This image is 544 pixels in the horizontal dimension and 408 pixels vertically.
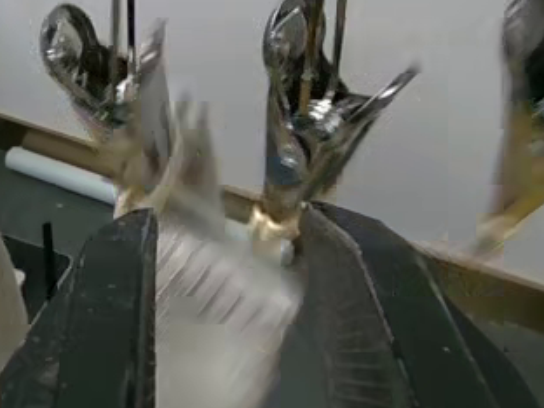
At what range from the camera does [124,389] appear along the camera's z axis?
0.217 ft

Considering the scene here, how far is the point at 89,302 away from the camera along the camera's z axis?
0.072 metres

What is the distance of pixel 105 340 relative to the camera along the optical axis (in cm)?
6.9

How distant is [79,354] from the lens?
0.067 metres

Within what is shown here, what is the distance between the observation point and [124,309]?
0.238ft
